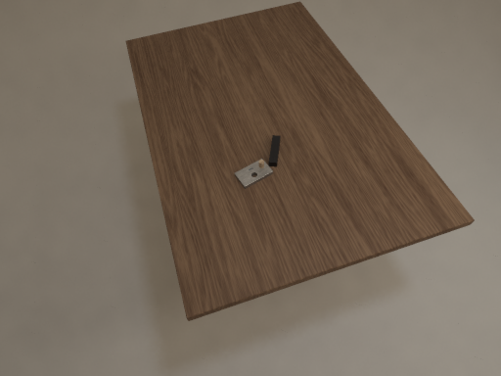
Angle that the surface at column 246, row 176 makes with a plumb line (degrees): 90
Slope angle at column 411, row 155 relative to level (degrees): 0
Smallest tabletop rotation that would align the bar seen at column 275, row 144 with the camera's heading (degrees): 12
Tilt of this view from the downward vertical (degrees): 35
